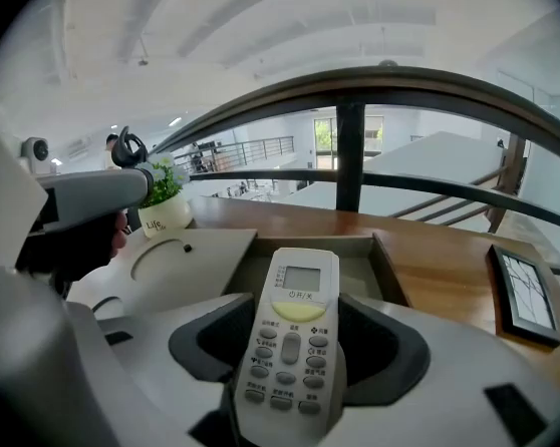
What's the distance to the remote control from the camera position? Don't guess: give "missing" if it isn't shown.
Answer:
93 mm from the camera.
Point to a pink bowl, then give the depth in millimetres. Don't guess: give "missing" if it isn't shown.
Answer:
missing
